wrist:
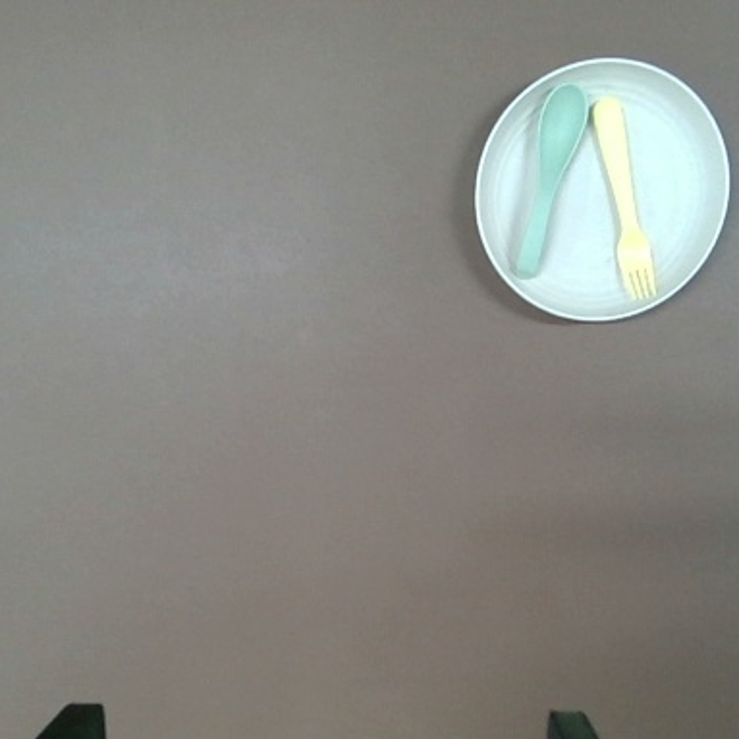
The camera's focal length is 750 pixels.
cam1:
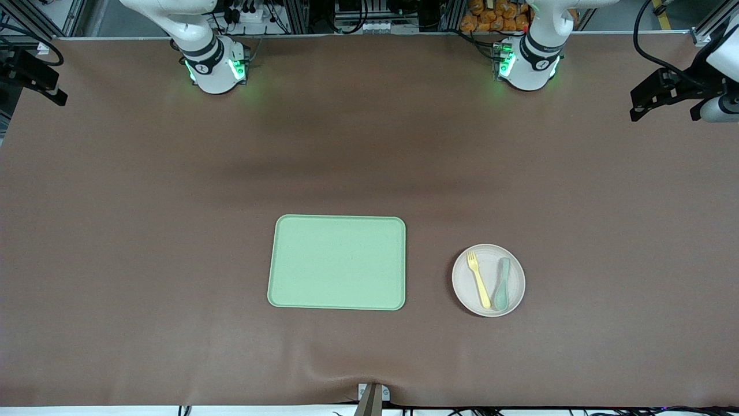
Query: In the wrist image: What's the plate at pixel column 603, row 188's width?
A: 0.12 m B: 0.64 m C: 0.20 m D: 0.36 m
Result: C
